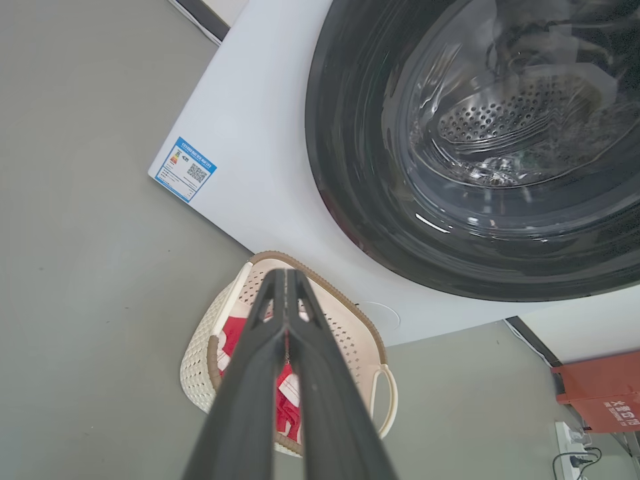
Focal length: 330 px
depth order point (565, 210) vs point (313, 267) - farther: point (313, 267)
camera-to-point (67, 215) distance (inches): 17
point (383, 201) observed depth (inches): 19
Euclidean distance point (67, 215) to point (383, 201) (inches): 18
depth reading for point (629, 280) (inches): 18
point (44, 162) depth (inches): 17
